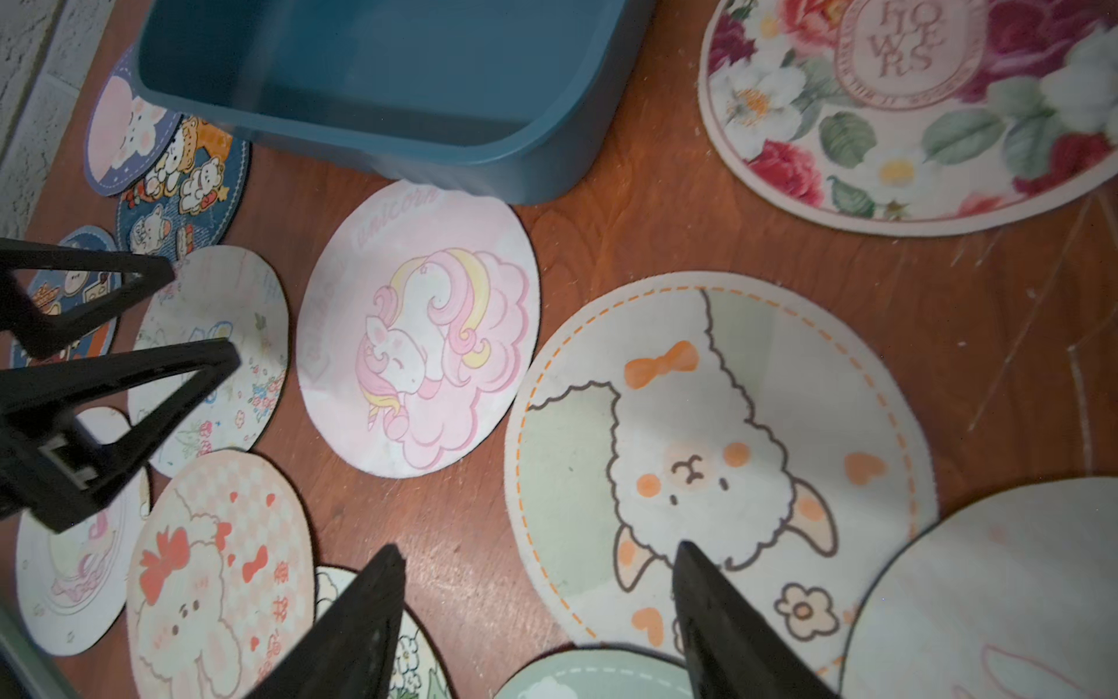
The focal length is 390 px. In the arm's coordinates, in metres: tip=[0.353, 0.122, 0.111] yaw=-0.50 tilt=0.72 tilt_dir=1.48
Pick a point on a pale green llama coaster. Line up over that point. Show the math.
Pale green llama coaster: at (714, 461)
Going straight down, the gripper lands at: (613, 498)
Offset right in the image ≈ 0.046 m
Offset up in the image ≈ 0.018 m
Image right, in the arm's axes = (cos(yaw), sin(yaw)) = (cos(-0.50), sin(-0.50)) = (0.878, -0.479)
Image up, in the arm's axes = (-sin(yaw), cos(yaw)) = (0.479, 0.878)
Move = offset right · image right + offset up · image up = 0.046 · (0.878, -0.479) + 0.018 · (0.479, 0.878) = (0.049, -0.006) m
New position = tip + move = (0.353, 0.122) + (0.049, -0.006) = (0.402, 0.116) m
Distance to move = √(0.049² + (-0.006)²) = 0.049 m
Lined up before moving (within 0.02 m)? 0.049 ≥ 0.02, so no
